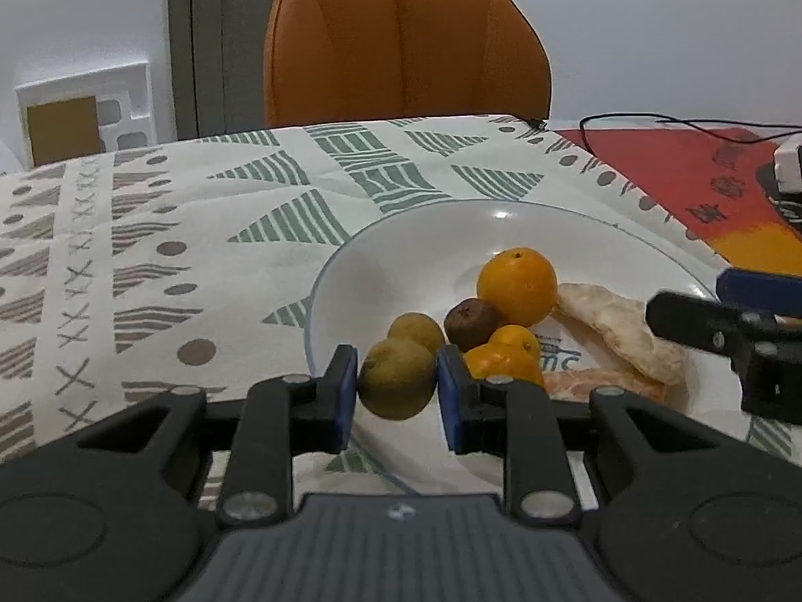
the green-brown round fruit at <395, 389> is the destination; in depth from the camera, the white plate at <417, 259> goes closer
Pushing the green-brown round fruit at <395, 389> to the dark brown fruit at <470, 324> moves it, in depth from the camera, farther
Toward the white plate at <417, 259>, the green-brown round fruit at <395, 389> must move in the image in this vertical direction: up.
